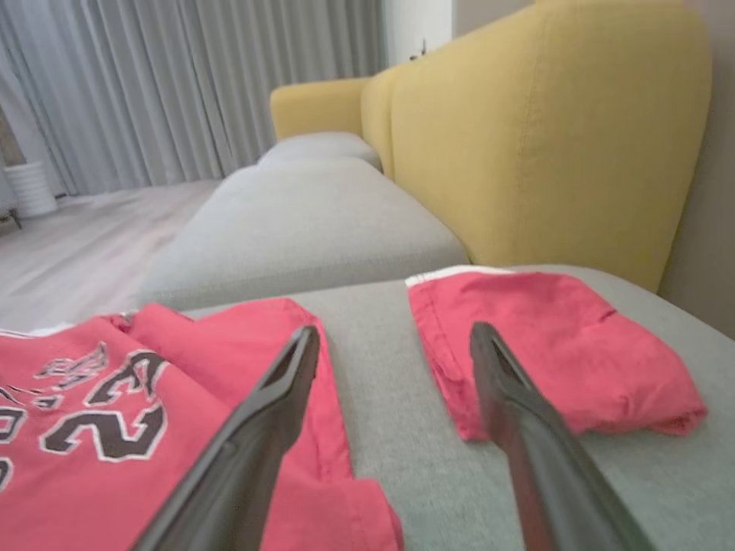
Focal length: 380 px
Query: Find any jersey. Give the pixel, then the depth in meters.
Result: [76, 428], 0.250 m
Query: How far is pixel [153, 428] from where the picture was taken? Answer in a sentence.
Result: Seen from the camera, pixel [153, 428] lies at a depth of 0.243 m.
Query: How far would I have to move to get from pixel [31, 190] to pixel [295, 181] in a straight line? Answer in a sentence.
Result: In the real scene, pixel [31, 190] and pixel [295, 181] are separated by 2.650 m, point to point.
